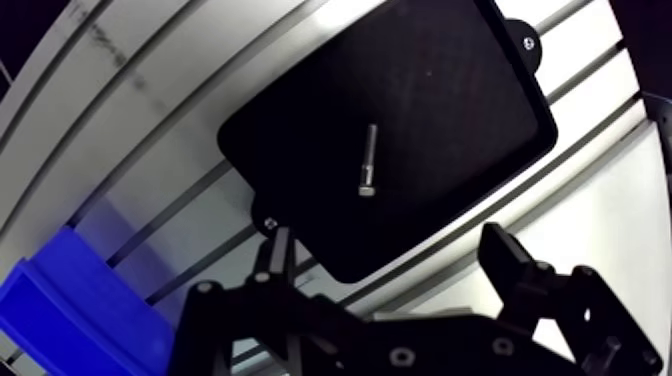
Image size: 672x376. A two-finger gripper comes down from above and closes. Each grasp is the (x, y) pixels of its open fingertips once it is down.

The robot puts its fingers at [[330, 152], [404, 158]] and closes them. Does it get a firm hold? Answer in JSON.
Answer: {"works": true}

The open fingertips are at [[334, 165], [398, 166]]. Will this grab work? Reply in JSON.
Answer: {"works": true}

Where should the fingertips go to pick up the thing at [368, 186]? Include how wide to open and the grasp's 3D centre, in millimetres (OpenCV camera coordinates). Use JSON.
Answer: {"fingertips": [[347, 162], [385, 161]], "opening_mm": 26, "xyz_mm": [30, -20, 254]}

